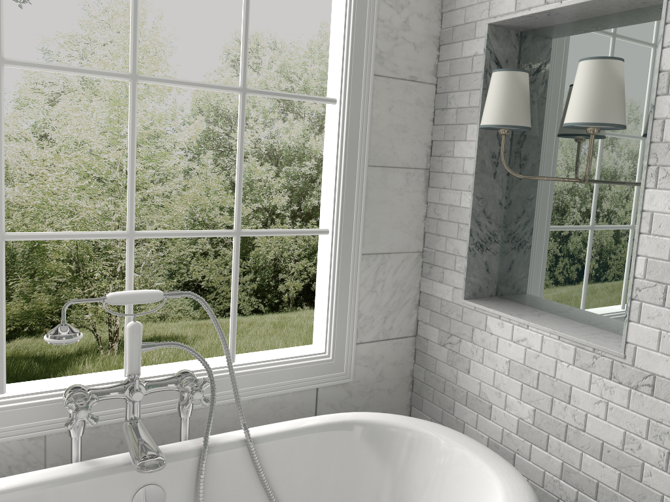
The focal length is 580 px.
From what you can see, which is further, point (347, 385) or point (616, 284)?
point (347, 385)

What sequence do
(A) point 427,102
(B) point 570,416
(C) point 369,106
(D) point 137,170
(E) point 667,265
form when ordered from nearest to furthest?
(E) point 667,265 < (B) point 570,416 < (C) point 369,106 < (A) point 427,102 < (D) point 137,170

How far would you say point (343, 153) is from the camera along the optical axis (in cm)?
230

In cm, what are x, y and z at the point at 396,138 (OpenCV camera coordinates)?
(26, -37, 242)

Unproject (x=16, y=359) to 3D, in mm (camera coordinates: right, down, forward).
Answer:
(-3532, 1472, 6432)

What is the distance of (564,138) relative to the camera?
7.07 ft

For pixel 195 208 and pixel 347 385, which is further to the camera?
pixel 195 208

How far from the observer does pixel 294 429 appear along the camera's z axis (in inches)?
79.6

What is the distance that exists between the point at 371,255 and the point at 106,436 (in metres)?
1.20

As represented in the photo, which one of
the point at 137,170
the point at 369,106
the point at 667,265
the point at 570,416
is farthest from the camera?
the point at 137,170

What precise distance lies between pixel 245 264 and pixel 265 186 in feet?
3.50

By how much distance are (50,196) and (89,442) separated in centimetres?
512

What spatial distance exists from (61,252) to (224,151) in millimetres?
2232

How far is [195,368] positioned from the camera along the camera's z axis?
213 centimetres

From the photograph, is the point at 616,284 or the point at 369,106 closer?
the point at 616,284

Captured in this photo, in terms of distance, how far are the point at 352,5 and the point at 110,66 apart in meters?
5.11

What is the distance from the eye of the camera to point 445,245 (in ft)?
8.05

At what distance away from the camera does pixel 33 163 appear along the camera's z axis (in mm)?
6263

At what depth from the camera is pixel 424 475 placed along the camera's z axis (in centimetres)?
202

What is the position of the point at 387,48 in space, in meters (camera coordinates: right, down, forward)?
(0.21, -0.72, 2.34)

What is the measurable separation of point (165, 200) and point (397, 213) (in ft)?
16.8

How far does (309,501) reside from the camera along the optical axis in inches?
79.9

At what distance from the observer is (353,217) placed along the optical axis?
7.75 ft
